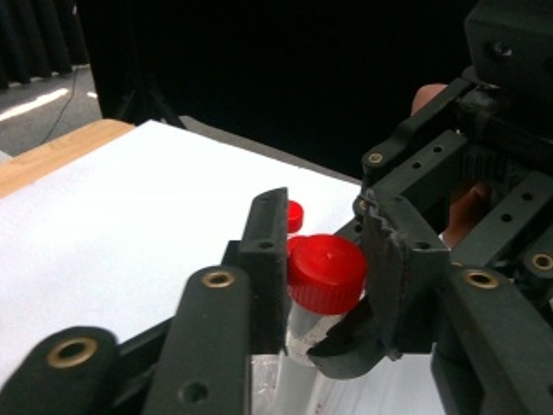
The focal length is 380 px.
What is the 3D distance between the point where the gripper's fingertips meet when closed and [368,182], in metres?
0.047

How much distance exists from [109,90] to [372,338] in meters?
1.554

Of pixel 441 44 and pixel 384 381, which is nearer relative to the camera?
pixel 384 381

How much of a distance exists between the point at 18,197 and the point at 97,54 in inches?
44.24

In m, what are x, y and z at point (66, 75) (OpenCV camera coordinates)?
(-1.253, -0.791, 2.285)

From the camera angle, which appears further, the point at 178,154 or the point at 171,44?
the point at 171,44

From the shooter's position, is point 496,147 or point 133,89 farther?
point 133,89

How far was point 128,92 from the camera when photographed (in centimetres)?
145.6

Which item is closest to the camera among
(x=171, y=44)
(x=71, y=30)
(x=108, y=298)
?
(x=108, y=298)

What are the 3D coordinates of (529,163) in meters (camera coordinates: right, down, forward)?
(0.093, -0.016, 0.133)

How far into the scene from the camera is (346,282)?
83mm

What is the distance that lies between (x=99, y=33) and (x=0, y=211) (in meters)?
1.130

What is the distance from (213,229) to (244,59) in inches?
33.82

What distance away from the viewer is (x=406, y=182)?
139mm

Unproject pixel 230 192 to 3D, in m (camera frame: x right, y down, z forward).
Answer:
(-0.054, -0.018, 0.451)

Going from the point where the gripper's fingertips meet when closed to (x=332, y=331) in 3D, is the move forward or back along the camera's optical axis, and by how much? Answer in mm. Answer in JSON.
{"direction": "back", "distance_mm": 18}

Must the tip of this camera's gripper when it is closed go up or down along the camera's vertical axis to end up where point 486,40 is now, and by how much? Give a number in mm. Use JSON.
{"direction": "up", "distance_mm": 69}

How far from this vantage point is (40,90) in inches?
82.14

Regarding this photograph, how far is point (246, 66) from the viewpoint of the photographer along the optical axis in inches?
44.54

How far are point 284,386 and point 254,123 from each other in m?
1.156

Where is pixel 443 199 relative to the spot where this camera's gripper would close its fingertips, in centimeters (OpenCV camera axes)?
(5.9, -1.1, 4.9)

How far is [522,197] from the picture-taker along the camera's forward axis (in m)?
0.121

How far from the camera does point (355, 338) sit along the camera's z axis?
3.91 inches

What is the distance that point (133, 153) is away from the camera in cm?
50.5

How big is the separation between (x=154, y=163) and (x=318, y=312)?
17.52 inches

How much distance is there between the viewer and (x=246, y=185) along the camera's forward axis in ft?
1.523

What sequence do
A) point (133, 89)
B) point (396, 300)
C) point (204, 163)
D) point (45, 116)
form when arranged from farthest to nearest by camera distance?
1. point (45, 116)
2. point (133, 89)
3. point (204, 163)
4. point (396, 300)
